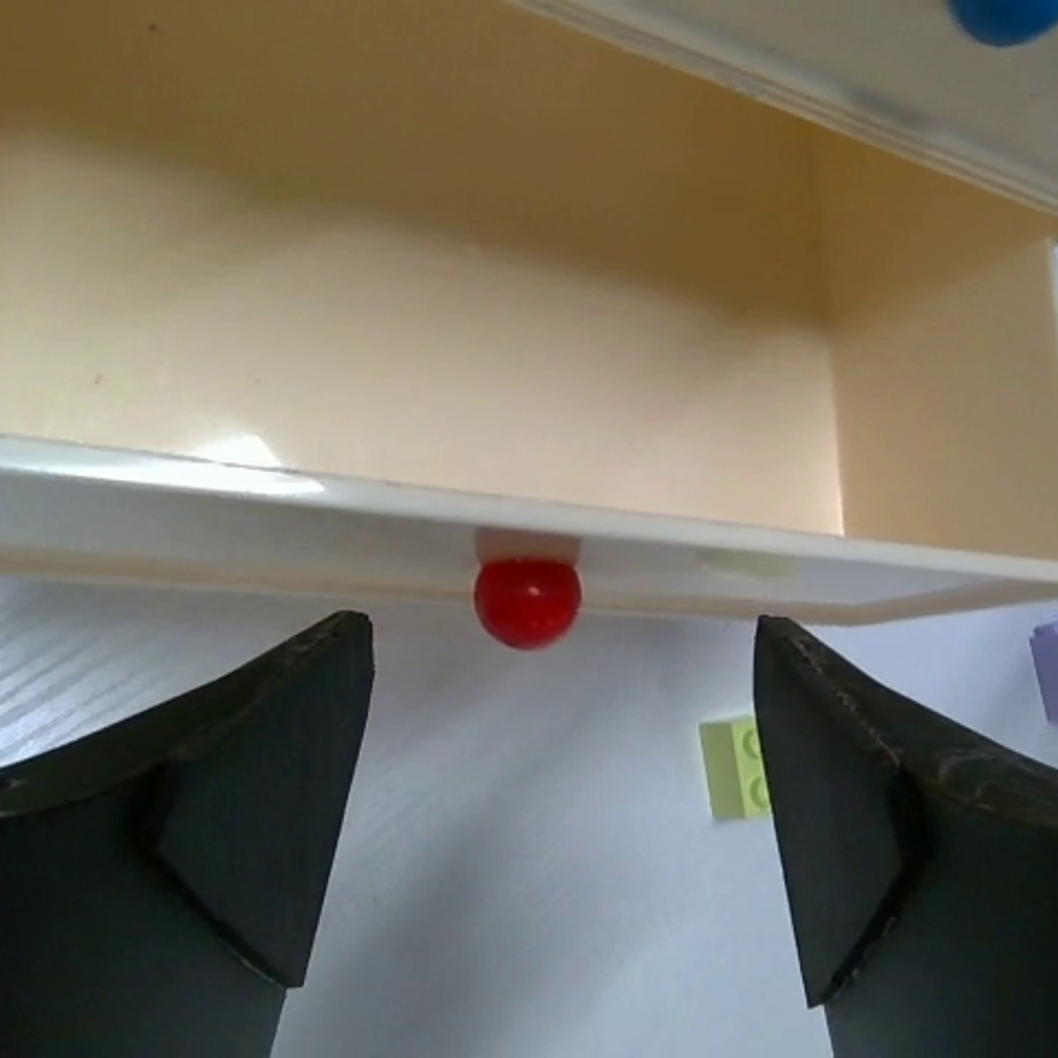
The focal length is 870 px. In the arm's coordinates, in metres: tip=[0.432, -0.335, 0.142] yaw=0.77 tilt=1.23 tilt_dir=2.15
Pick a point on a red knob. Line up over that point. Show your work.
Red knob: pixel (530, 602)
Spot straight below the gripper: (554, 636)
Offset right in the picture ≈ -0.006 m
Offset up in the picture ≈ 0.006 m
Picture right, in the arm's axes = (cos(yaw), sin(yaw)) = (cos(0.77), sin(0.77)) = (0.718, 0.696)
Picture up, in the arm's axes = (-sin(yaw), cos(yaw)) = (-0.696, 0.718)
Move = offset right × picture right + offset up × picture up = -0.006 × (0.718, 0.696) + 0.006 × (-0.696, 0.718) = (-0.008, 0.000) m
Goal = tip + move = (0.432, -0.335) + (-0.008, 0.000) = (0.424, -0.335) m
Distance to move = √((-0.008)² + 0.000²) = 0.008 m
Lined up already (within 0.02 m)? 0.008 < 0.02, so yes
